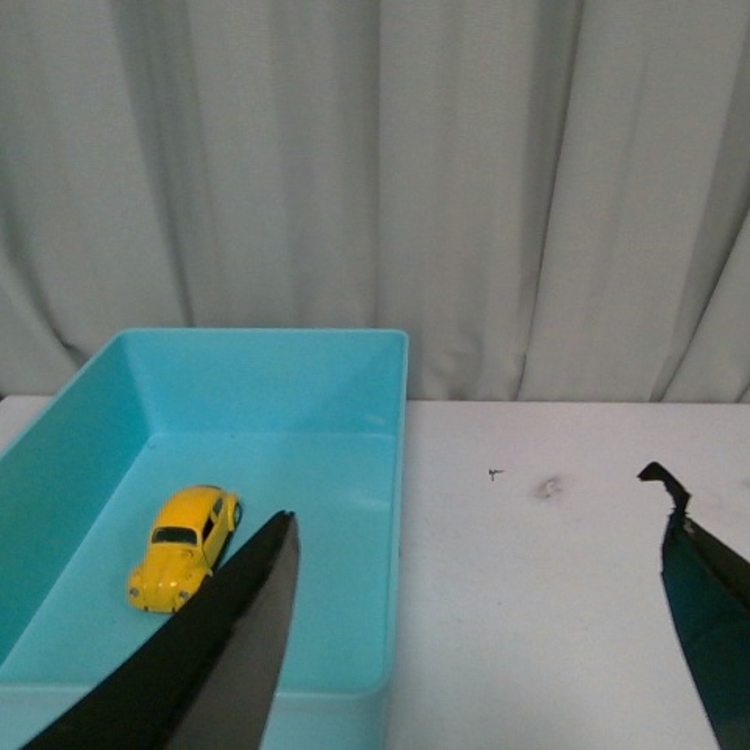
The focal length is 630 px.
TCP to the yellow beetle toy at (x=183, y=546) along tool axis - 0.206 m
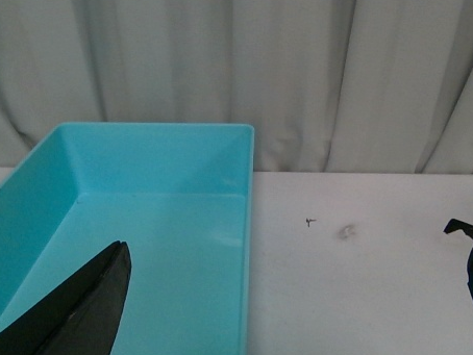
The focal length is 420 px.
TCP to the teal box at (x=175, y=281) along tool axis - 0.226 m
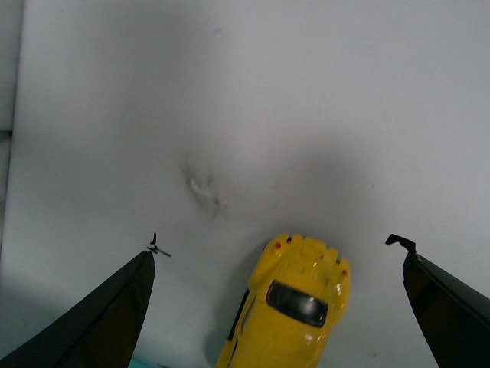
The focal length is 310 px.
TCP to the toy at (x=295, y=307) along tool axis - 0.006 m
